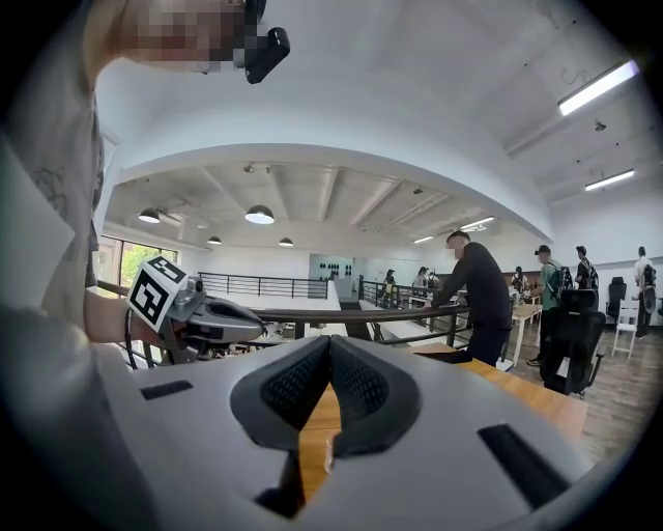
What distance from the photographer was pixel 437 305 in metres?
1.085

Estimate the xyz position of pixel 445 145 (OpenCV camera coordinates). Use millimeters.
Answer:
(1177, -1204, 1187)

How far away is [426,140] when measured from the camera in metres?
1.141

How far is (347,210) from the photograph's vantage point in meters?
5.404

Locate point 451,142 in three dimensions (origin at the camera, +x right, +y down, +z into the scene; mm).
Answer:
(1295, -1301, 1213)

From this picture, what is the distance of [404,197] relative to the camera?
3.933 meters

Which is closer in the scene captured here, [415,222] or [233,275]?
[415,222]

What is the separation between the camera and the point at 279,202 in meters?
4.841

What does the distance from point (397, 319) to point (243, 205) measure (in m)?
5.851

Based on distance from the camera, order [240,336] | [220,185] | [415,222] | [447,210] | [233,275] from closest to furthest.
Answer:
1. [240,336]
2. [220,185]
3. [447,210]
4. [415,222]
5. [233,275]

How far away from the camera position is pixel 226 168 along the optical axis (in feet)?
9.573

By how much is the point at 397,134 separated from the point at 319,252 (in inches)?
223.24

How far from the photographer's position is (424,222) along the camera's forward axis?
205.88 inches

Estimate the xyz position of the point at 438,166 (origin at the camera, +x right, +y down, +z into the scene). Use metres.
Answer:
(0.957, -0.859, 1.124)

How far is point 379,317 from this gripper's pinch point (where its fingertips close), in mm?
990

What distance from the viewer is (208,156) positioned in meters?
0.925

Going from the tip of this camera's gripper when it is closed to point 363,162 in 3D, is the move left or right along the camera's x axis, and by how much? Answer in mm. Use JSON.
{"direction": "right", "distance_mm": 251}

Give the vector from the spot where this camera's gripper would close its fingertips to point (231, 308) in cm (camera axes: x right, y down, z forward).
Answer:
(-14.3, 1.7, 9.9)

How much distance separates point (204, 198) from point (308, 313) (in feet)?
18.240

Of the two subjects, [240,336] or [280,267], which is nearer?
[240,336]

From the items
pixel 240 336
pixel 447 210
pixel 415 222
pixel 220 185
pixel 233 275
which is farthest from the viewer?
pixel 233 275

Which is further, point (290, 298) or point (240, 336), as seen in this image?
point (290, 298)

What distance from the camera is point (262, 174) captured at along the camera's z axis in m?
3.342

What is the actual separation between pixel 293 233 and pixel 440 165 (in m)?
5.946

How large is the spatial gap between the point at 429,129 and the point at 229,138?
1.859 meters

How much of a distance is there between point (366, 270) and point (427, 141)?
19.136 feet

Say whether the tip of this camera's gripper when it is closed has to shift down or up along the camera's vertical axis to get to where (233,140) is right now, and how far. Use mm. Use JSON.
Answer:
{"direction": "up", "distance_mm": 953}
